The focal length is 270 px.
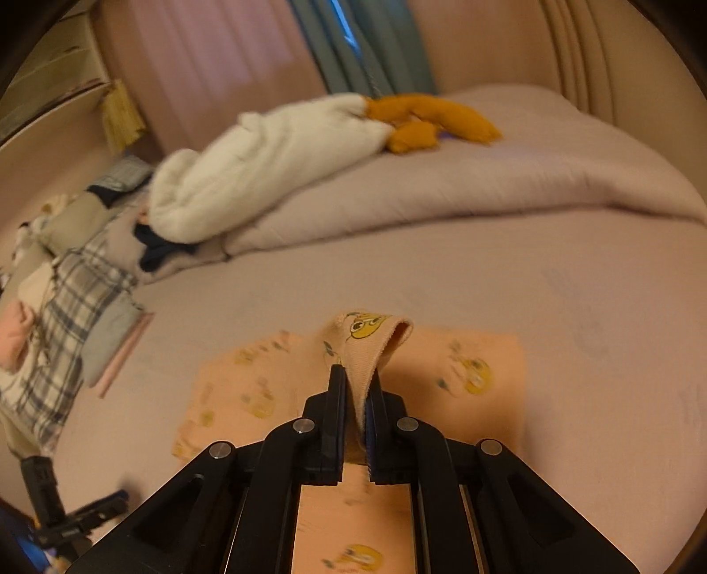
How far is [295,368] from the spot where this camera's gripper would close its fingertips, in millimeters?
149

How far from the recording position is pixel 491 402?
6.96 inches

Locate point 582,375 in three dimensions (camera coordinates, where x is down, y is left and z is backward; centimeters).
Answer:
(6.0, -19.3, -16.4)

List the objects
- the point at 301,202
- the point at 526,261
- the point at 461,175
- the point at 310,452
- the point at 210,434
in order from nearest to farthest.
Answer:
the point at 310,452 < the point at 210,434 < the point at 526,261 < the point at 461,175 < the point at 301,202

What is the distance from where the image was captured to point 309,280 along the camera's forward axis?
37.4 centimetres

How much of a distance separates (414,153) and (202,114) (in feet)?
3.51

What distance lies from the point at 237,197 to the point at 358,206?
203 mm

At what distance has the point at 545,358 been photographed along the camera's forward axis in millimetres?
190

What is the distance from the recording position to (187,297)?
481 mm

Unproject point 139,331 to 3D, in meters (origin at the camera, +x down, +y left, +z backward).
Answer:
(0.061, 0.466, -0.460)

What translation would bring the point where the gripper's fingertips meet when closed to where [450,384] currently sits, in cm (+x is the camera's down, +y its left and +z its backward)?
(2.8, -7.7, -7.3)

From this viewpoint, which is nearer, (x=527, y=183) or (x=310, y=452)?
(x=310, y=452)

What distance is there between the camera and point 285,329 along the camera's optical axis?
323mm

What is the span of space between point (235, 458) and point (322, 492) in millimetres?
151

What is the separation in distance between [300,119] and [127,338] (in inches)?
22.02

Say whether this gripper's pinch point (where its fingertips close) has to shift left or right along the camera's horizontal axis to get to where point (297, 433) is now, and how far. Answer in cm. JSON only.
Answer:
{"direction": "left", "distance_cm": 1.8}

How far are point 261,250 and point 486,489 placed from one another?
1.653 feet

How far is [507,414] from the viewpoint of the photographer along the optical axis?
0.17 metres

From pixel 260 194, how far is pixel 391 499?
0.45 metres

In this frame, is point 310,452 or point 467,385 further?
point 467,385

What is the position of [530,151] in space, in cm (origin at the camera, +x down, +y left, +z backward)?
(-22.1, -25.7, -28.9)

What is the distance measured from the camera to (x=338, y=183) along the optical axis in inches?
16.14

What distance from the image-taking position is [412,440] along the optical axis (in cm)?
7.3

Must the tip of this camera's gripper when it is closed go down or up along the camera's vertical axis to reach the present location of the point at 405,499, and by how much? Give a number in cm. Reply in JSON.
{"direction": "down", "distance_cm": 10.3}

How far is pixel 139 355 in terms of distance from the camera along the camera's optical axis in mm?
414

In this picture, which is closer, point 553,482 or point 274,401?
point 553,482

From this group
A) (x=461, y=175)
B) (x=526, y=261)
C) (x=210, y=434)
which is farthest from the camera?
(x=461, y=175)
